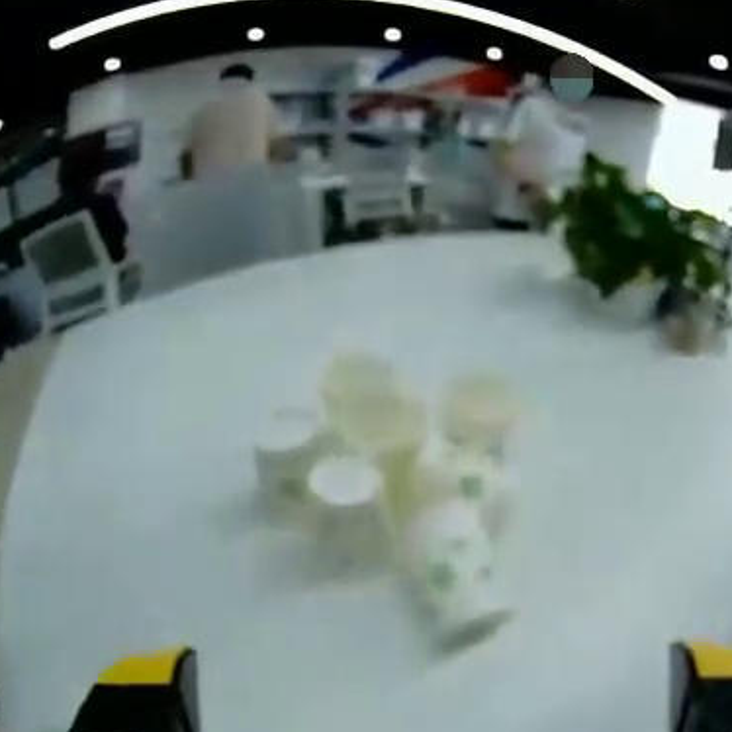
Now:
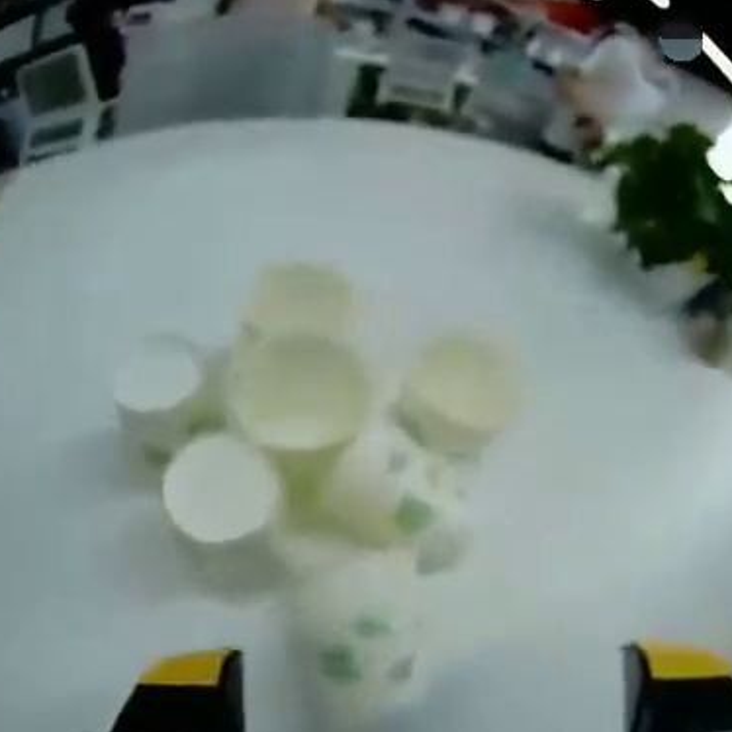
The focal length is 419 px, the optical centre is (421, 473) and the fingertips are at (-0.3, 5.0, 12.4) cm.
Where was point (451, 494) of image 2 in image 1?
[492, 469]
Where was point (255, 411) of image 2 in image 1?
[355, 439]
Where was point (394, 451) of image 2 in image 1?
[447, 451]
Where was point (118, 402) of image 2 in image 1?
[258, 448]
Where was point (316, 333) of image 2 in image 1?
[375, 393]
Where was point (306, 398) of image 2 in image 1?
[384, 428]
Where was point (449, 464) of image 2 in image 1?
[485, 455]
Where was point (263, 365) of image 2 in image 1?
[351, 412]
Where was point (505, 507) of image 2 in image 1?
[538, 489]
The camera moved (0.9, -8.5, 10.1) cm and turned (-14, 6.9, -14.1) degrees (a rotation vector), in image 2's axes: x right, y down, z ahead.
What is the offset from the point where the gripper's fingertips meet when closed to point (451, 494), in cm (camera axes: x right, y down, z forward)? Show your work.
Same point in image 1: (492, 469)
Lens distortion: small
Without the rotation = (492, 469) rotated by (14, -6.9, 14.1) degrees = (454, 378)
Shift in y = 378 - 494 = -116 px
Pixels from centre = 378 - 473 = -95 px
Depth = (focal length * move down - pixels from centre * move ahead) / shift = (419 * (-8.5) - (-95) * 10.1) / (-116) = (-3561.5 - (-959.5)) / (-116) = -2602 / (-116) = 22.4 cm
Right of the camera = (x - centre x) * depth / focal length = (451 - 421) * 22.4 / 419 = 1.6 cm
Down from the camera = (y - centre y) * depth / focal length = (494 - 473) * 22.4 / 419 = 1.1 cm
Offset = (right, down, depth) - fingertips = (1.6, 1.1, 22.4) - (-0.3, 5.0, 12.4) = (1.9, -3.9, 10.0) cm
Between the fingers? no
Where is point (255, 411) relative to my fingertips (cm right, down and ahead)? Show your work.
Same point in image 1: (355, 439)
Lens distortion: small
Without the rotation = (355, 439) rotated by (14, -6.9, 14.1) degrees = (321, 307)
Shift in y = 307 - 411 = -104 px
Pixels from centre = 307 - 473 = -166 px
Depth = (focal length * move down - pixels from centre * move ahead) / shift = (419 * (-8.5) - (-166) * 10.1) / (-104) = (-3561.5 - (-1676.6)) / (-104) = -1884.9 / (-104) = 18.1 cm
Right of the camera: about -7.7 cm
Down from the camera: about -2.8 cm
Offset = (right, down, depth) - fingertips = (-7.7, -2.8, 18.1) - (-0.3, 5.0, 12.4) = (-7.4, -7.8, 5.7) cm
Between the fingers? no
